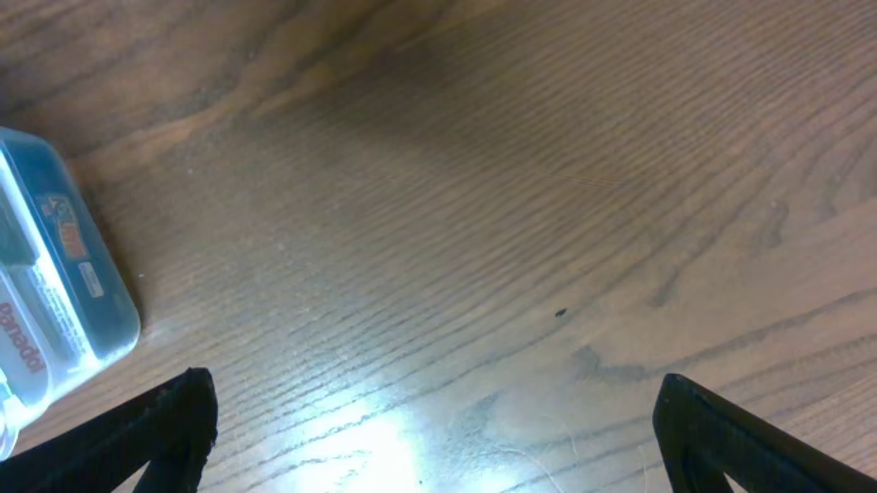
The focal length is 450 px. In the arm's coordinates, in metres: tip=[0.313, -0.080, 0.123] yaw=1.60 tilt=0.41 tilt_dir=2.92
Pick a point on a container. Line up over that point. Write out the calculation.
Container: pixel (69, 312)
Spot straight below the gripper: (407, 304)
Gap right in the picture ≈ -0.142 m
Gap up in the picture ≈ 0.002 m
Picture right, in the arm's axes = (cos(yaw), sin(yaw)) = (cos(1.60), sin(1.60)) = (-0.029, 1.000)
Picture up, in the arm's axes = (-sin(yaw), cos(yaw)) = (-1.000, -0.029)
Move = gap right × picture right + gap up × picture up = -0.142 × (-0.029, 1.000) + 0.002 × (-1.000, -0.029) = (0.002, -0.142) m
Target = tip + move = (0.313, -0.080) + (0.002, -0.142) = (0.315, -0.222) m
Length of the move = √(0.002² + (-0.142)²) = 0.142 m
Lined up to begin with (within 0.02 m)? 0.142 ≥ 0.02, so no
